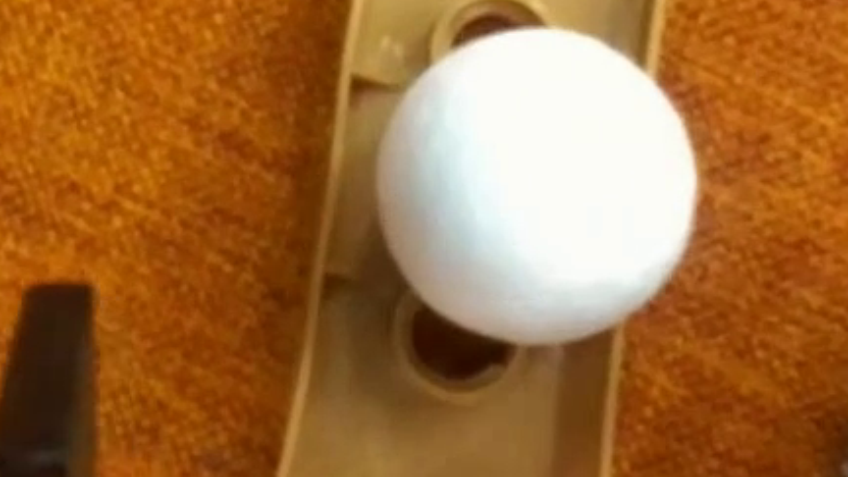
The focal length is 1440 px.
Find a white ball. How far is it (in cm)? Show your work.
Location: (534, 171)
Opposite edges: (377, 186), (695, 186)
Apparent span = 695 - 377 = 318 px
Physical span ~ 3.5 cm
Distance = focal length * physical span / apparent span = 1440 * 3.5 / 318 = 15.8 cm
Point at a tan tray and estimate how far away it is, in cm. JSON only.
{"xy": [448, 440], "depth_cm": 19.1}
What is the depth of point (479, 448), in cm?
19.1
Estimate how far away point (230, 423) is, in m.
0.19
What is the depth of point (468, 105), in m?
0.16
